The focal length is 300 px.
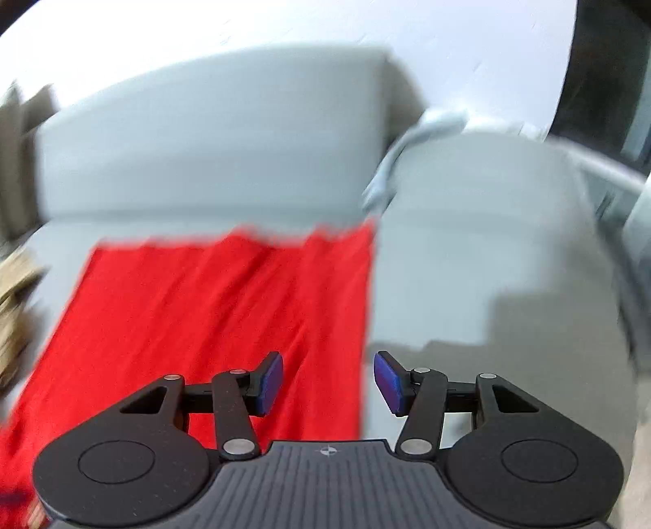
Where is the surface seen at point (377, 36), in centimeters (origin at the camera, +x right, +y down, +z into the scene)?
(8.1, -42.5, 37.6)

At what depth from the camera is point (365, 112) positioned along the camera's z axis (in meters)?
0.368

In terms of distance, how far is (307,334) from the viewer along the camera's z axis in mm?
308

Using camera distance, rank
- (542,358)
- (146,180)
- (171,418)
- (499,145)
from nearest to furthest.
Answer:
(171,418), (542,358), (499,145), (146,180)

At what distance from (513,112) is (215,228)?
0.587 meters

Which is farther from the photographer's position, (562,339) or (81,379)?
(81,379)

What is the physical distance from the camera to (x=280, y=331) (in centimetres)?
31.2

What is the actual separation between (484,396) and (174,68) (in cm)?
61.1

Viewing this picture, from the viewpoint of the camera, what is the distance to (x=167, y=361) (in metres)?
0.286

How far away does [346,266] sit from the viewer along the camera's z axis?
35.1 centimetres

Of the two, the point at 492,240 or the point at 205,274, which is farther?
the point at 205,274

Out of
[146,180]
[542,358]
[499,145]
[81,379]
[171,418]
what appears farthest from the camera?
[146,180]

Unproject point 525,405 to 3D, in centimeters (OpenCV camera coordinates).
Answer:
(5.6, 3.3, 6.9)

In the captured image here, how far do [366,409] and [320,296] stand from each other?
0.142 metres

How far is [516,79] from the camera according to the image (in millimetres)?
384

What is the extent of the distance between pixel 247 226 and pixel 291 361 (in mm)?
248

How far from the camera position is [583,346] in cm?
19.1

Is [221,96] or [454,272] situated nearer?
[454,272]

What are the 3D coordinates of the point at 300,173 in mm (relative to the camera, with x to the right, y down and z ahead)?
(-42, -167, 417)

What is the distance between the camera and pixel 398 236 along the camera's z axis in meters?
0.346

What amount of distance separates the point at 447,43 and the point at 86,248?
2.473ft

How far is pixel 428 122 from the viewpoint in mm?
451

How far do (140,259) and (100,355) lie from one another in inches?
6.46
